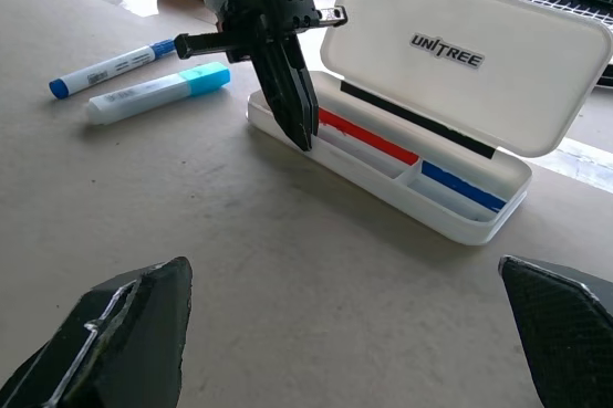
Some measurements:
Which piece, right or left, would the light-blue cap located at 208,76 land in if the picture were sliced top to bottom at a point between the light-blue cap located at 208,76 and the blue-capped marker located at 107,108?
a. right b. left
Answer: a.
If a person has spotted the blue-capped marker located at 107,108, is looking leftward in the picture the right advice for finding the light-blue cap located at 208,76?
a. yes b. no
Answer: b.
